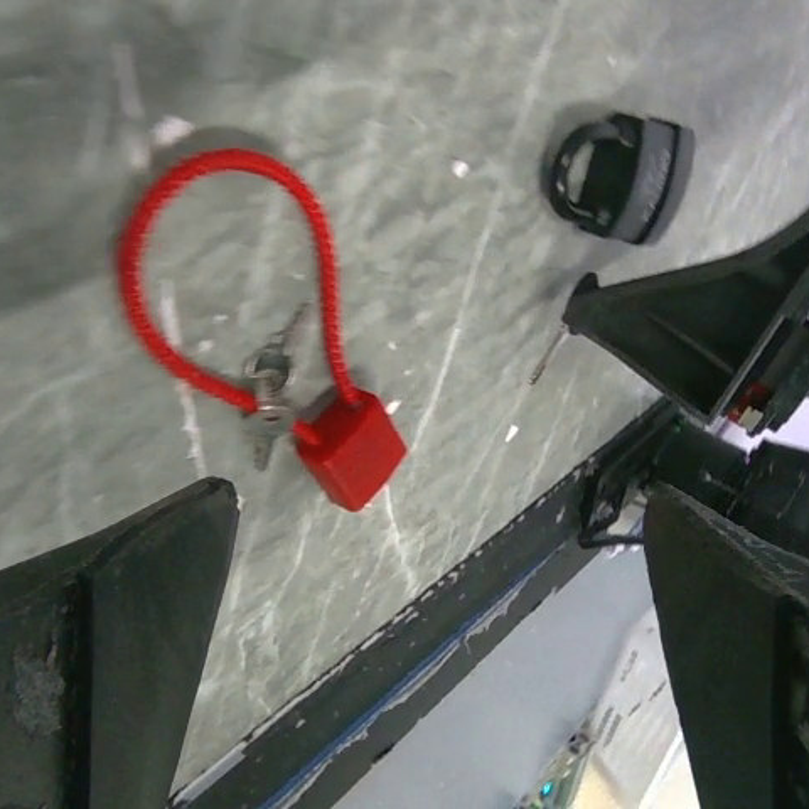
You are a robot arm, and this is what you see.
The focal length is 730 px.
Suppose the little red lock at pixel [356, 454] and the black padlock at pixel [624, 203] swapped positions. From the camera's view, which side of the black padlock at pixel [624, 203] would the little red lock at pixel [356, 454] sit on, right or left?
Right

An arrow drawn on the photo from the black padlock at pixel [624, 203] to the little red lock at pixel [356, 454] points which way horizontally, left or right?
Left

